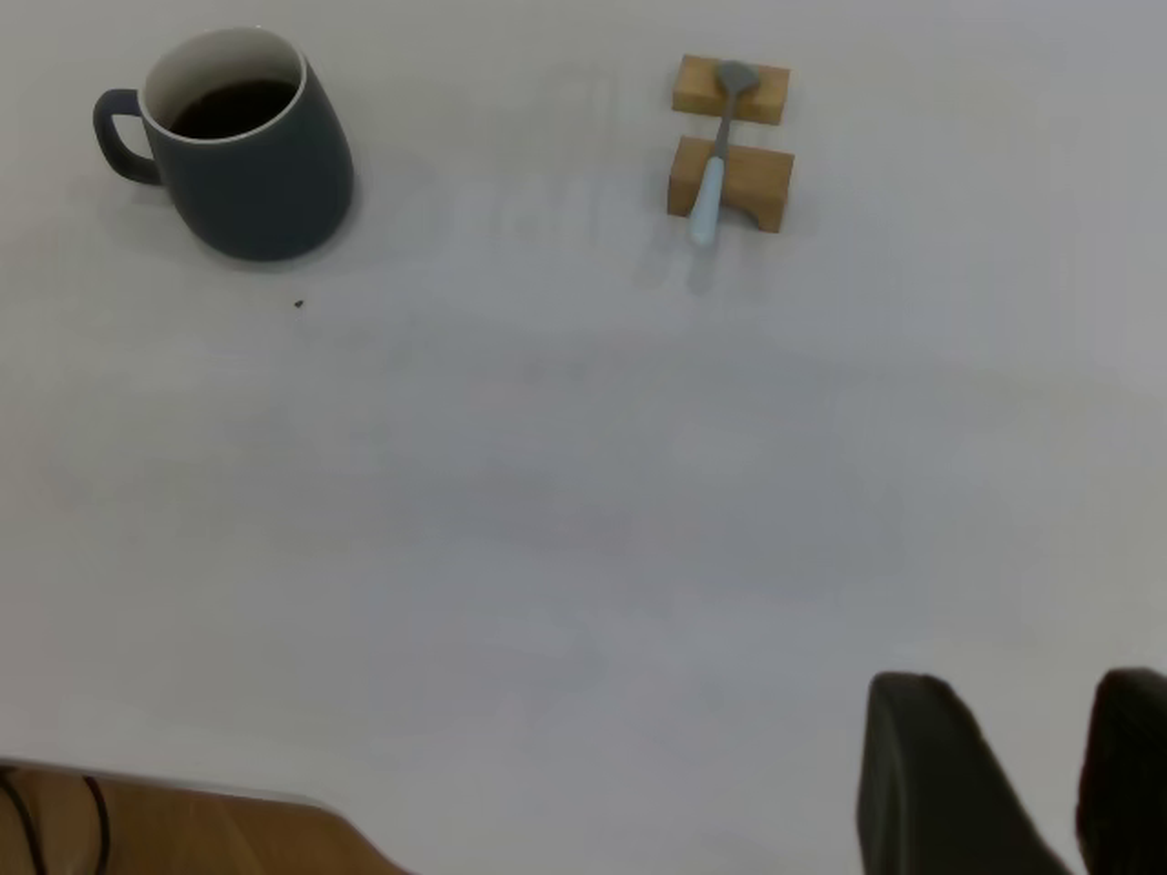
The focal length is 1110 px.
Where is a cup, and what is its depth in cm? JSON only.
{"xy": [248, 163], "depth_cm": 51.5}
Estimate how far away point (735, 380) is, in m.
0.533
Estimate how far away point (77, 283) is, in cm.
57.0
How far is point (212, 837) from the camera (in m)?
0.443
